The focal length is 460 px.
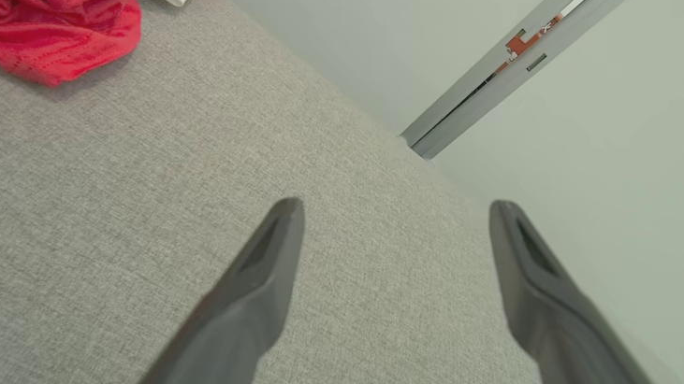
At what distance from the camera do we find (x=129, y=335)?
0.187 metres

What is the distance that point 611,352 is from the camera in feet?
0.215

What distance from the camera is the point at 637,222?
805 millimetres

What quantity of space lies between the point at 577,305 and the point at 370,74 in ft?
2.275

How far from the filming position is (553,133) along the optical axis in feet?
2.410

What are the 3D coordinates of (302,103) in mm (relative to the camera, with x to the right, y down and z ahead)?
(-31, -73, 375)

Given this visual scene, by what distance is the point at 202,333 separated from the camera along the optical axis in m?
0.070

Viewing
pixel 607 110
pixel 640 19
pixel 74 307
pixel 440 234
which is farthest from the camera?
pixel 607 110

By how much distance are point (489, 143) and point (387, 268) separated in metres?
0.530

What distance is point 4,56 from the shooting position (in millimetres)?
213

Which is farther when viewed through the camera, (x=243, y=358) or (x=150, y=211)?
(x=150, y=211)

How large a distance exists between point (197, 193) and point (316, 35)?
528 mm

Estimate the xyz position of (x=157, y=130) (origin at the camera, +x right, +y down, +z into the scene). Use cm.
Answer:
(-10.0, -3.4, 25.7)

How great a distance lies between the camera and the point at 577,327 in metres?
0.070

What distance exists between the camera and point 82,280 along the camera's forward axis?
0.620 ft

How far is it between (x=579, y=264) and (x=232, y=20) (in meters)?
0.803

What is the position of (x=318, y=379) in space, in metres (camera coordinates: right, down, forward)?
(-0.011, 0.092, 0.226)

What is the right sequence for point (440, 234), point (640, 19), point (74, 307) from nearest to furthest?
point (74, 307), point (440, 234), point (640, 19)

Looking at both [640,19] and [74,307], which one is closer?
[74,307]

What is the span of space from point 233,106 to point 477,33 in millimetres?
485

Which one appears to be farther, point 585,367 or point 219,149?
point 219,149

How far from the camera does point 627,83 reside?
2.184ft

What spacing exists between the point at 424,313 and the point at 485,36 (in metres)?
0.508
